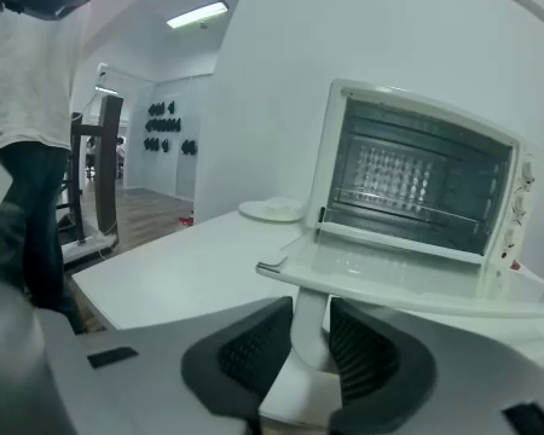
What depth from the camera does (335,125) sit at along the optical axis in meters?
0.252

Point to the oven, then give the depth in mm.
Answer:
(422, 178), 396 mm

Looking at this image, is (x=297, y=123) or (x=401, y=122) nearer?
(x=401, y=122)

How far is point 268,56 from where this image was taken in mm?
584

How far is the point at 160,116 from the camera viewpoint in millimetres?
3361

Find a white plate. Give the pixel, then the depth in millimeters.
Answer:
(270,208), 401 millimeters

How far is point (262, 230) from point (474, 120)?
0.415 m

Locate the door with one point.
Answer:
(412, 276)

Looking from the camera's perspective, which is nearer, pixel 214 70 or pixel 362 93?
pixel 362 93

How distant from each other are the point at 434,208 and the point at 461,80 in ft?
1.672

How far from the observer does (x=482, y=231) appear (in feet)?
0.658

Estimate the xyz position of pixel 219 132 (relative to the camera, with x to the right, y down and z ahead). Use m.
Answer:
(-0.230, -0.351, 0.730)

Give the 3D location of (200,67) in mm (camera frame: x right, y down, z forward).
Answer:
(-1447, -2676, 2750)

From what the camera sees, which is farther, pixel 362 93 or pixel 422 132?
pixel 422 132

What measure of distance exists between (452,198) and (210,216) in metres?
0.891

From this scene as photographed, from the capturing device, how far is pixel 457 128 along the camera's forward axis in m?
0.182

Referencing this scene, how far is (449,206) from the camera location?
33.4 centimetres

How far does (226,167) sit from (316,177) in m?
0.555

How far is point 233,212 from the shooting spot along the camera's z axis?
0.416m

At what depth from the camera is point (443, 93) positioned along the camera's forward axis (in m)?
0.369
